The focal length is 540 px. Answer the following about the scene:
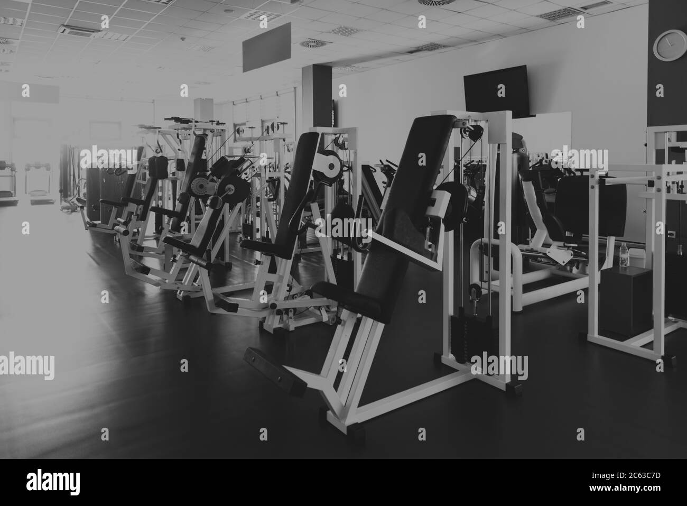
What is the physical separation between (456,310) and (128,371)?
1.93 m

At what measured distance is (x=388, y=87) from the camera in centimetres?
1073

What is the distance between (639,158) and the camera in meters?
6.89

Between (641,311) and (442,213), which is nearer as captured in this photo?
(442,213)

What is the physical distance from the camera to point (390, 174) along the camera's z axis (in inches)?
253

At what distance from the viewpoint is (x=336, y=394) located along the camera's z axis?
7.29 feet

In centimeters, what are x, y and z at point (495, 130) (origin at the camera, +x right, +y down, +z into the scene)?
(72, -58, 256)

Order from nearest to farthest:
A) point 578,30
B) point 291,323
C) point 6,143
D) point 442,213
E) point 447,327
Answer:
point 442,213 → point 447,327 → point 291,323 → point 578,30 → point 6,143

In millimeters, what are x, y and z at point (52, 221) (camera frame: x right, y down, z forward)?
(-5312, -569, 9883)

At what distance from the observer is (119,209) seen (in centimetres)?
763

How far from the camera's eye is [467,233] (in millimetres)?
6305

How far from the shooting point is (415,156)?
235 centimetres

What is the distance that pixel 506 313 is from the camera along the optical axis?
262 centimetres

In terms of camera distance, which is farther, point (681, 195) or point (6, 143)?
point (6, 143)

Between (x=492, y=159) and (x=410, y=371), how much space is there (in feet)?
3.91

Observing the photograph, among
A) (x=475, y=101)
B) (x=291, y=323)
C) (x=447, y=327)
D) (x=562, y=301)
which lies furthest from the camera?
(x=475, y=101)

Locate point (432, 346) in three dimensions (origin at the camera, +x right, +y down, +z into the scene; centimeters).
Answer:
(55, 58, 335)

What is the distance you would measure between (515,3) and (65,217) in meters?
8.86

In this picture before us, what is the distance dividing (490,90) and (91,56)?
694 centimetres

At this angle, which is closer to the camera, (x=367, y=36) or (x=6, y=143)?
(x=367, y=36)

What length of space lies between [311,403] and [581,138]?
6.44 metres

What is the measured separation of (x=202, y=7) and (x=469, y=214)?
5.36 m

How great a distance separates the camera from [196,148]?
16.6 ft
